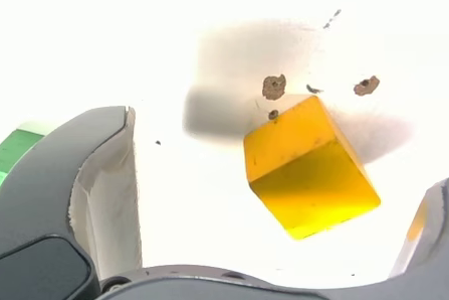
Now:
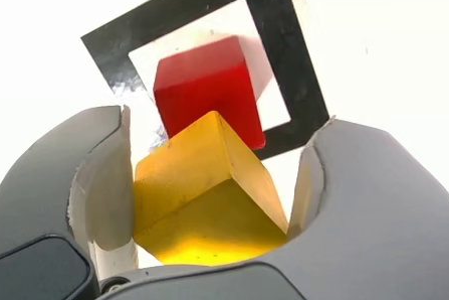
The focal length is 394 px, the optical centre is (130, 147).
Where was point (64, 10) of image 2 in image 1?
out of view
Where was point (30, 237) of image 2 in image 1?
on the gripper
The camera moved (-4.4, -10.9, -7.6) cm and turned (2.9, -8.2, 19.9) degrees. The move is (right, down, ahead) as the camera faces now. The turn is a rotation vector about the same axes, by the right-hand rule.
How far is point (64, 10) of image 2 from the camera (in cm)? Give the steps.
Match in image 1: out of view, so can't triangulate
Estimated depth ≈ 19.4 cm
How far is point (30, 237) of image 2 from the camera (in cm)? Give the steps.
Match in image 1: it moves with the camera, so can't triangulate
Estimated depth ≈ 7.5 cm
